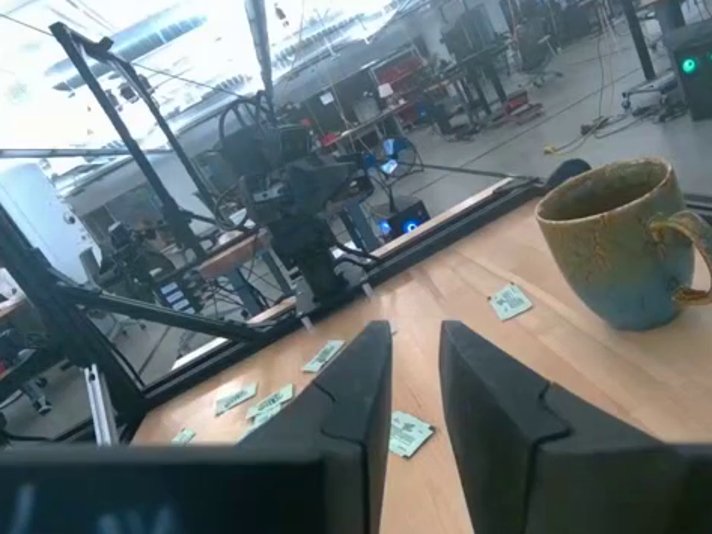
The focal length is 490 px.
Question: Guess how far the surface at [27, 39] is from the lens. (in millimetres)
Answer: 2812 mm

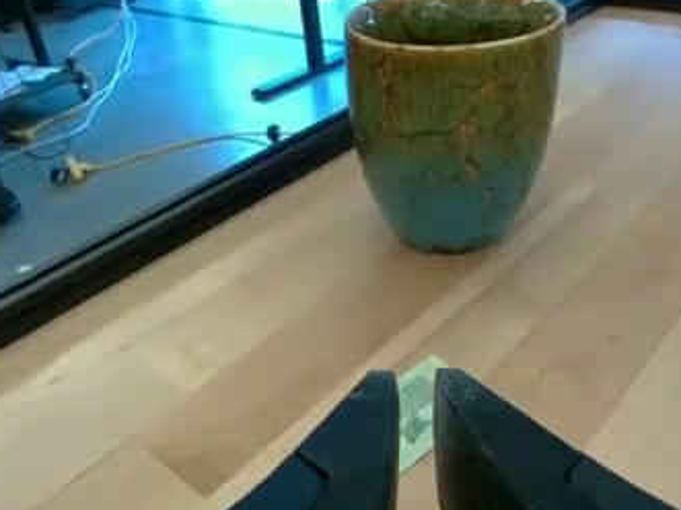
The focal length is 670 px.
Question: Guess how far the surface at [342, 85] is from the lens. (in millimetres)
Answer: 3248 mm

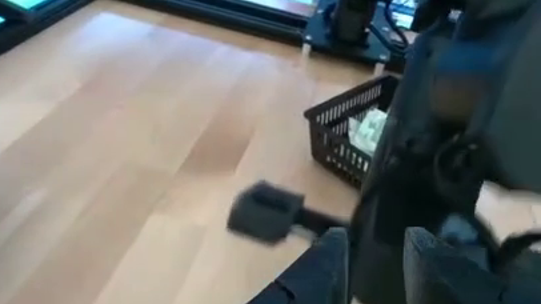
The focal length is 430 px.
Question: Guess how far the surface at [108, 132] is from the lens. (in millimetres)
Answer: 435 mm

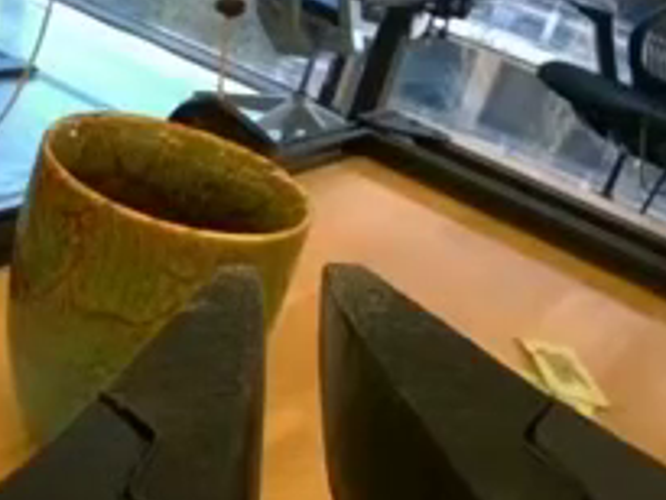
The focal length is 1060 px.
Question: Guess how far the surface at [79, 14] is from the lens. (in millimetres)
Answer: 4083 mm

